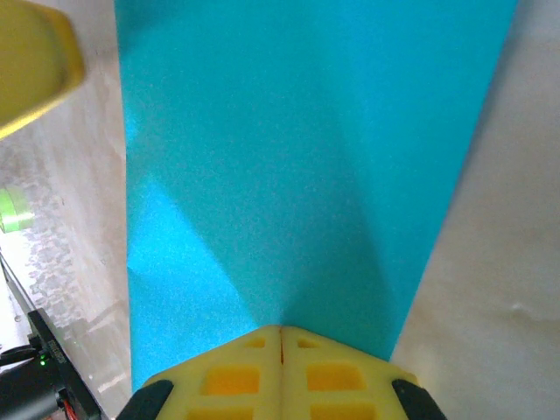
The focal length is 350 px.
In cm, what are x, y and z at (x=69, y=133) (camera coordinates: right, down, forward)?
(-10.6, -4.0, 17.1)

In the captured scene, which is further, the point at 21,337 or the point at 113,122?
the point at 21,337

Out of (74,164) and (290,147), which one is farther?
(74,164)

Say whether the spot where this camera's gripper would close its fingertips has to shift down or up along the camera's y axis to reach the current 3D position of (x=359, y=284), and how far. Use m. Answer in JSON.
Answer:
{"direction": "up", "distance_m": 0.021}

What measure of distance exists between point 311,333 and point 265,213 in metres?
0.031

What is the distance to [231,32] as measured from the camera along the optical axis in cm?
7.7

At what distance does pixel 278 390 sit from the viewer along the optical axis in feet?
0.200

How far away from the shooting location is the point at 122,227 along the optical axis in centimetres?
15.5

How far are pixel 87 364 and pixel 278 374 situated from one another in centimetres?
30.9

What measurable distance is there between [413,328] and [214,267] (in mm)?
62

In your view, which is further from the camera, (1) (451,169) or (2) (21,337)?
(2) (21,337)

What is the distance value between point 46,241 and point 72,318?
7.0 centimetres

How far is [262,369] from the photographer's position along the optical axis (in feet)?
0.224

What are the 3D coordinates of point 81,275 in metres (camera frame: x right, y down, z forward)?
(-0.133, 0.041, 0.229)

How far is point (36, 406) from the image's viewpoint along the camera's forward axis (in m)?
0.341

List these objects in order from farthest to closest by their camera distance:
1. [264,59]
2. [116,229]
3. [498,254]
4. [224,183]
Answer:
1. [116,229]
2. [224,183]
3. [264,59]
4. [498,254]

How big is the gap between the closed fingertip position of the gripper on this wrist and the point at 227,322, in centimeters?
2.4

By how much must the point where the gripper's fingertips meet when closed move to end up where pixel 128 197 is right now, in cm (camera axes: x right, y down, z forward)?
(-6.2, -4.2, 4.4)

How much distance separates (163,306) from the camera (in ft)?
0.457

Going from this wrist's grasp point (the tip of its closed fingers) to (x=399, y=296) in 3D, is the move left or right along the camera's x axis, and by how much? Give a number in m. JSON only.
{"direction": "right", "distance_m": 0.022}

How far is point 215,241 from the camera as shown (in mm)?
103

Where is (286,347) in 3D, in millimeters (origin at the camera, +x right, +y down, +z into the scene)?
(1, 30, 77)

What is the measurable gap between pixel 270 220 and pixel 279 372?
1.36 inches

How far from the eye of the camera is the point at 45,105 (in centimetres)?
6.6

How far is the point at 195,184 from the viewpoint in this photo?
102 millimetres

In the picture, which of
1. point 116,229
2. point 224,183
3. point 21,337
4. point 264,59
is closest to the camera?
point 264,59
